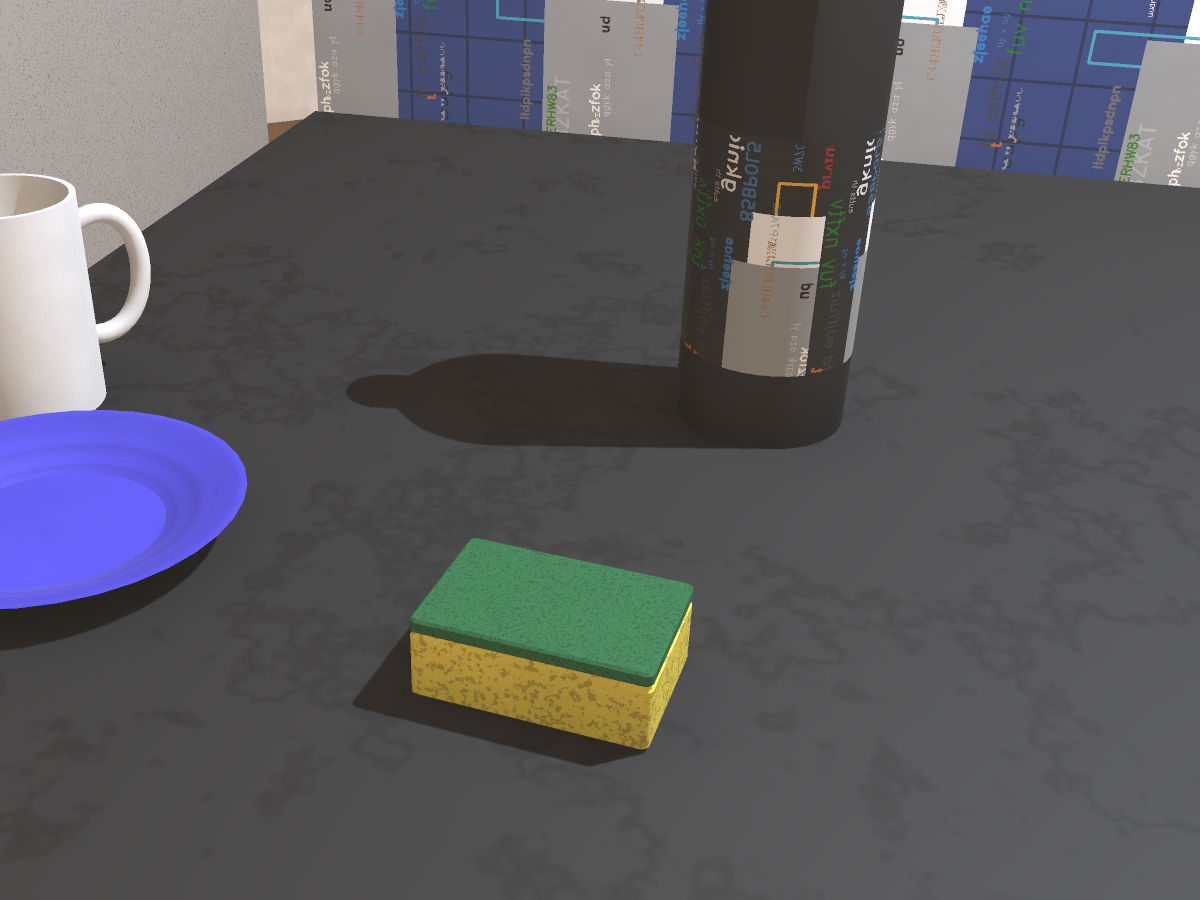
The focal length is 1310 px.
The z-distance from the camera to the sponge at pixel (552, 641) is 45 centimeters.
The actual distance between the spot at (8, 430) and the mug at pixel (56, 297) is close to 7 centimeters.
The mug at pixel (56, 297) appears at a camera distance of 62 centimeters.
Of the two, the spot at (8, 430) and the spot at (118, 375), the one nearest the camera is the spot at (8, 430).
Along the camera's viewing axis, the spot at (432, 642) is 46 centimeters out.
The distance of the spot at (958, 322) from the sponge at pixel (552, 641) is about 45 centimeters.
